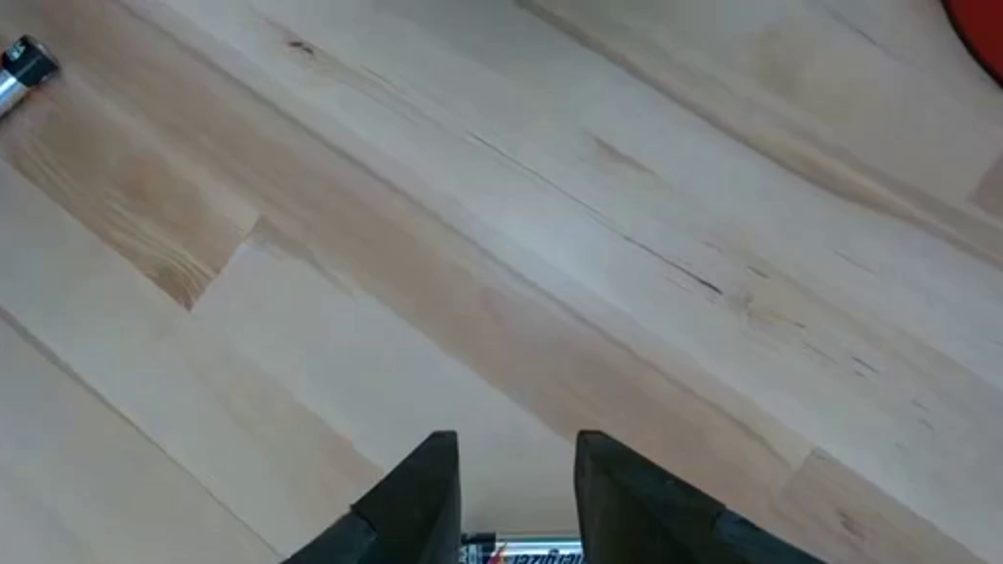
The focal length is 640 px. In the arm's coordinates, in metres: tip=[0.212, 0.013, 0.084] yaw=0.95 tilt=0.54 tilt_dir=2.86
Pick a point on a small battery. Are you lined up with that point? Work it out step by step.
Small battery: pixel (498, 555)
Going straight down, the gripper lands at: (545, 455)
Error right in the picture ≈ -0.013 m
Error up in the picture ≈ -0.029 m
Picture right, in the arm's axes = (cos(yaw), sin(yaw)) = (cos(0.95), sin(0.95)) = (0.582, 0.813)
Picture up, in the arm's axes = (-sin(yaw), cos(yaw)) = (-0.813, 0.582)
Move = error right × picture right + error up × picture up = -0.013 × (0.582, 0.813) + (-0.029) × (-0.813, 0.582) = (0.016, -0.027) m
Target = tip + move = (0.212, 0.013) + (0.016, -0.027) = (0.228, -0.014) m
Distance to move = √(0.016² + (-0.027)²) = 0.031 m
Lined up (within 0.02 m)? 0.031 ≥ 0.02, so no
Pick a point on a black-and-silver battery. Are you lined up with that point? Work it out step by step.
Black-and-silver battery: pixel (26, 66)
Going straight down, the gripper lands at: (545, 455)
Error right in the picture ≈ -0.192 m
Error up in the picture ≈ 0.146 m
Picture right, in the arm's axes = (cos(yaw), sin(yaw)) = (cos(0.95), sin(0.95)) = (0.582, 0.813)
Picture up, in the arm's axes = (-sin(yaw), cos(yaw)) = (-0.813, 0.582)
Move = error right × picture right + error up × picture up = -0.192 × (0.582, 0.813) + 0.146 × (-0.813, 0.582) = (-0.230, -0.071) m
Target = tip + move = (0.212, 0.013) + (-0.230, -0.071) = (-0.018, -0.058) m
Distance to move = √((-0.230)² + (-0.071)²) = 0.241 m
Lined up (within 0.02 m)? 0.241 ≥ 0.02, so no
